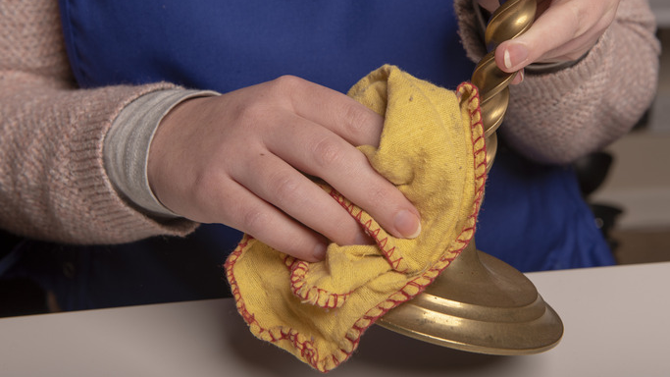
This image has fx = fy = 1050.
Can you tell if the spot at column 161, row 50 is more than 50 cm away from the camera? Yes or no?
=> yes
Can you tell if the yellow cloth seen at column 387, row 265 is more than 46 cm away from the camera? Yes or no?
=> yes
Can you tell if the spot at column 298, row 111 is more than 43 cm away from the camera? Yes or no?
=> yes
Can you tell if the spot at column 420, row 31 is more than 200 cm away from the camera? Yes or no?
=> no
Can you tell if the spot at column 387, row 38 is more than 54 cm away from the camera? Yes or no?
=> yes
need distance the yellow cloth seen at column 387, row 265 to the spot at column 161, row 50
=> approx. 36.4 cm
